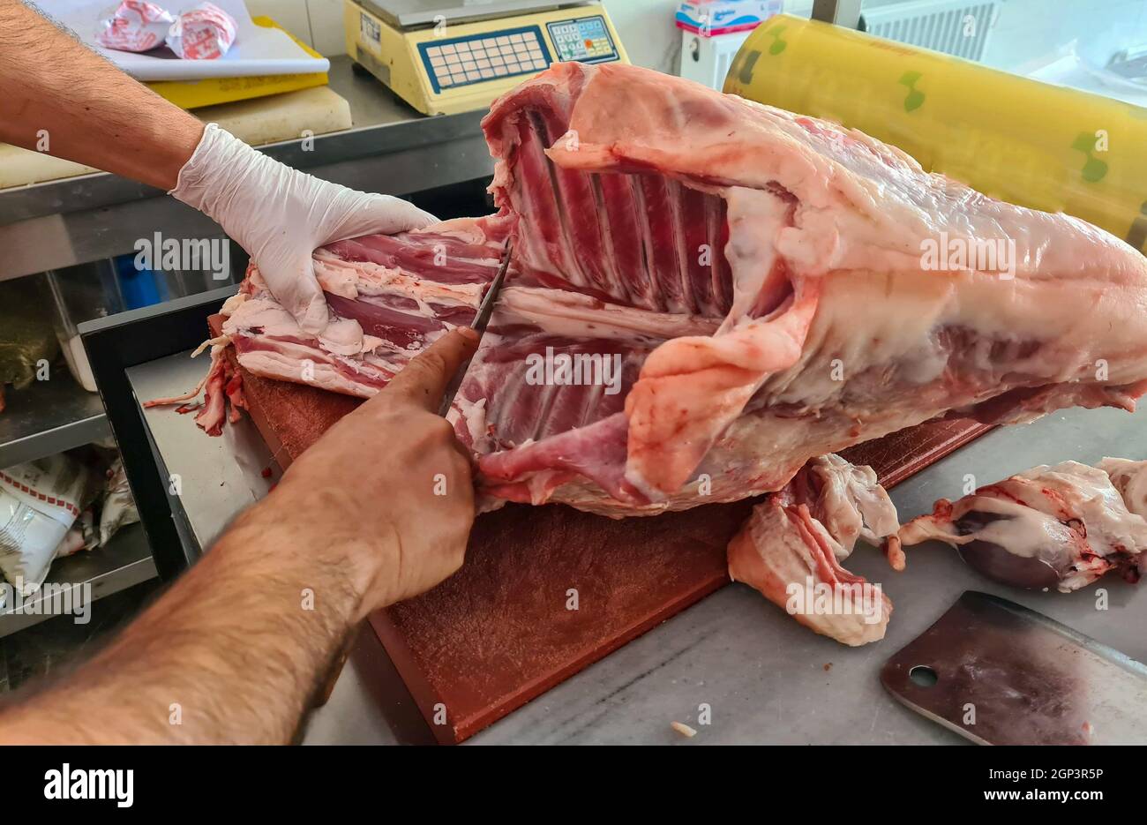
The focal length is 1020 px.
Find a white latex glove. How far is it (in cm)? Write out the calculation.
Pixel: (285, 217)
Endpoints: (186, 164), (417, 228)
Apparent span = sqrt((417 - 186)^2 + (228 - 164)^2) = 240 px
Real span ≈ 18.8 cm
Depth = focal length * real span / apparent span = 1020 * 18.8 / 240 = 79.9 cm
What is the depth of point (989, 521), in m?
0.647
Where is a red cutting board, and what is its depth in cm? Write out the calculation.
Pixel: (538, 575)
Endpoints: (371, 621), (979, 431)
Apparent span = sqrt((979 - 371)^2 + (621 - 431)^2) = 637 px
Real span ≈ 39.4 cm
Depth = focal length * real span / apparent span = 1020 * 39.4 / 637 = 63.1 cm
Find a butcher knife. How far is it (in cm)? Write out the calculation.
Pixel: (477, 327)
Endpoints: (443, 415), (509, 243)
Apparent span = sqrt((509 - 443)^2 + (415 - 243)^2) = 184 px
Real span ≈ 12.6 cm
Depth = focal length * real span / apparent span = 1020 * 12.6 / 184 = 69.8 cm
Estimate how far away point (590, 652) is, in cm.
59.7
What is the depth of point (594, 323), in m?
0.690
